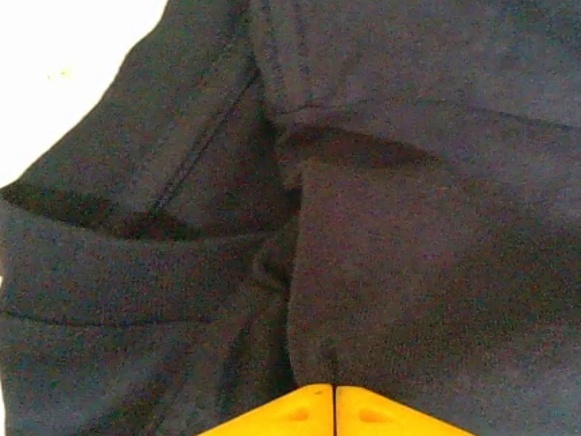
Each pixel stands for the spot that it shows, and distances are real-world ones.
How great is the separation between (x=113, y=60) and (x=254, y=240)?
0.059 m

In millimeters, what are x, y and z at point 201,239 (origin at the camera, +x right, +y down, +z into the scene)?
(-20, 5, 125)

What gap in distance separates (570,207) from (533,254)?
0.053ft

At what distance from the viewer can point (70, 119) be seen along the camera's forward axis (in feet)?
0.450

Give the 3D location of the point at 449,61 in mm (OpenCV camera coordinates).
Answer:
(39, -38, 128)

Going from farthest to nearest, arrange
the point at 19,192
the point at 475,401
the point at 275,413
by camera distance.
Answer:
the point at 19,192 > the point at 475,401 > the point at 275,413

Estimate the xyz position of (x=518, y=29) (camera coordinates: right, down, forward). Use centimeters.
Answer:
(5.6, -4.7, 12.8)

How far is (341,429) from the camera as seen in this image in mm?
74

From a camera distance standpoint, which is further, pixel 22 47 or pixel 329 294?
pixel 22 47

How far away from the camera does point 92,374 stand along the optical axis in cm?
12.3

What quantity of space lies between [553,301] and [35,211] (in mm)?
120

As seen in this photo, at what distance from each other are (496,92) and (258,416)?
9.6 cm

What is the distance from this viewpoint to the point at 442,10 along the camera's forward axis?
0.420ft

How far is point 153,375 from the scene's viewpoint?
0.125m

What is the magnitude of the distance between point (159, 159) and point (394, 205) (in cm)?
5.5

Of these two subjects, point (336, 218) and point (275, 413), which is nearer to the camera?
point (275, 413)

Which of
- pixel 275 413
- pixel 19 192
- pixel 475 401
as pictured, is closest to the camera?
pixel 275 413

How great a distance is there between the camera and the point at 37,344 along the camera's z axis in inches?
4.77

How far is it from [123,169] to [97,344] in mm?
40

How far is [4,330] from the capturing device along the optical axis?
12.1 centimetres

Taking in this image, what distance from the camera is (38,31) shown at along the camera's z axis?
13.7cm

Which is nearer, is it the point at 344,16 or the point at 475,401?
the point at 475,401

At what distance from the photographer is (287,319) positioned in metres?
0.121
